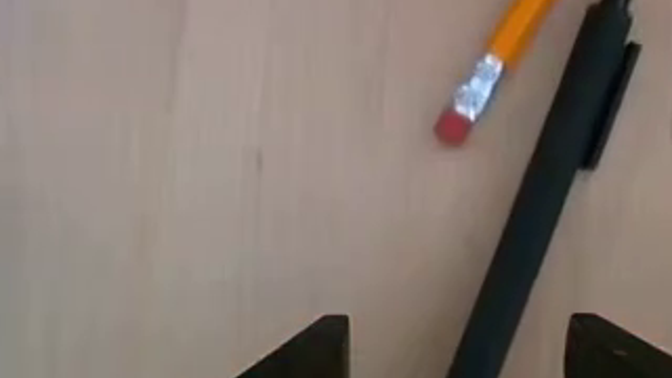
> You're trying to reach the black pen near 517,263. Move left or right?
right
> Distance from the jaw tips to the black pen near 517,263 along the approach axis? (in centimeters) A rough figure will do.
approximately 3 cm
